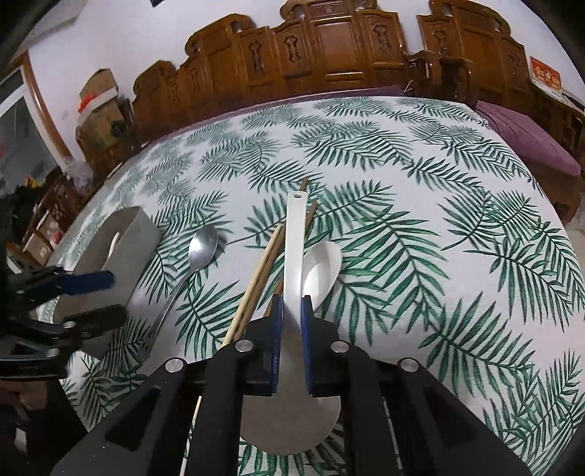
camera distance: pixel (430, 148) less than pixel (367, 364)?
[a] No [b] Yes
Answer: a
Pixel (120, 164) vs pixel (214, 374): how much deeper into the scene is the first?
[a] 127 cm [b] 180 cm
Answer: a
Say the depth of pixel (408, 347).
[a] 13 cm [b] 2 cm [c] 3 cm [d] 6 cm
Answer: a
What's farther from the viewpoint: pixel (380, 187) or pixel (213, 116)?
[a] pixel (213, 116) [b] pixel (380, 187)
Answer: a
